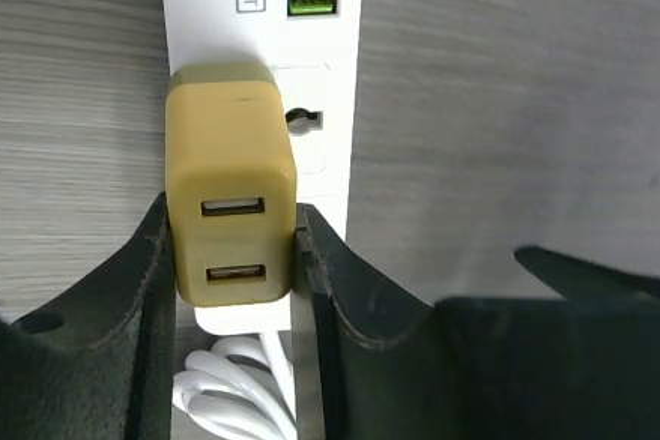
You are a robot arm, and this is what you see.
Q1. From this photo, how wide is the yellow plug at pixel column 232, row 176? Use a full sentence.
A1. The real width of the yellow plug at pixel column 232, row 176 is roughly 2.5 cm.

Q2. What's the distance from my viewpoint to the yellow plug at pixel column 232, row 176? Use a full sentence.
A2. Relative to the camera, the yellow plug at pixel column 232, row 176 sits at a depth of 11.5 cm.

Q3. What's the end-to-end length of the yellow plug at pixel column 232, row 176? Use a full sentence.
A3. The actual length of the yellow plug at pixel column 232, row 176 is close to 5.5 cm.

